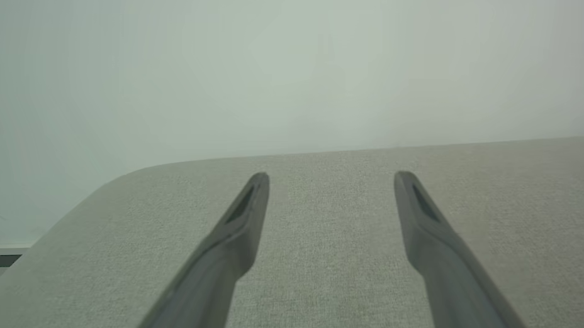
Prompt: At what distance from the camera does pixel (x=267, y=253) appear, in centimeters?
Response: 27.1 cm.

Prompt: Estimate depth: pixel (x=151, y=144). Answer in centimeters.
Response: 65.0 cm.

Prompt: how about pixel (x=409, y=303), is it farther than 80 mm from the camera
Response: Yes.

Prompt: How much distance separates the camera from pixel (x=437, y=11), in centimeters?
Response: 50.1 cm.

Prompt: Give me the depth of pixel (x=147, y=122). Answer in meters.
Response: 0.631 m.

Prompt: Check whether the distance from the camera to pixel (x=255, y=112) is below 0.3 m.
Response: No.

